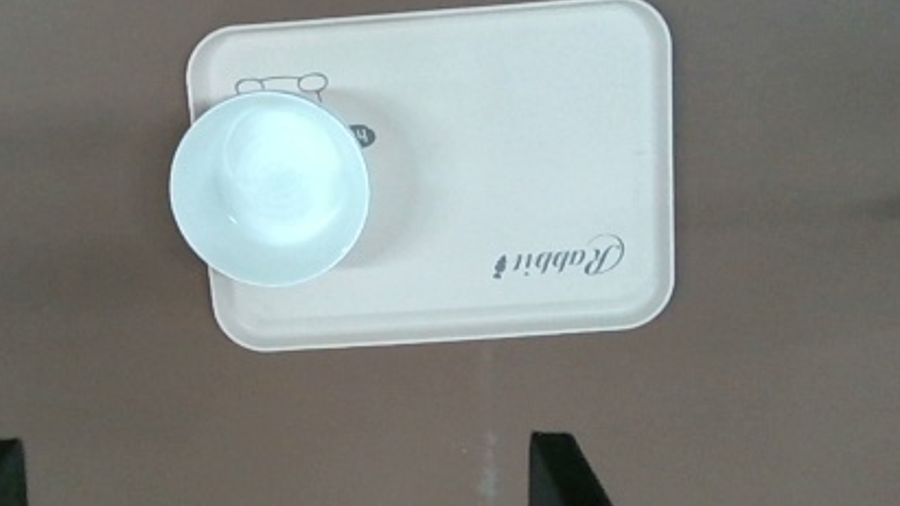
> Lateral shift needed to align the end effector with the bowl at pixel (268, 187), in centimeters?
3.3 centimetres left.
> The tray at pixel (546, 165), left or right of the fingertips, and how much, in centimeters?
14.6 centimetres right.
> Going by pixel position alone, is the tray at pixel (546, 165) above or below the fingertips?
Above.
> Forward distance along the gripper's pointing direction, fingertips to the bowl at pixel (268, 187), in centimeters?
38.2 centimetres.
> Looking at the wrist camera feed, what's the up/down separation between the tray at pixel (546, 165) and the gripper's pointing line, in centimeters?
0.5 centimetres up.
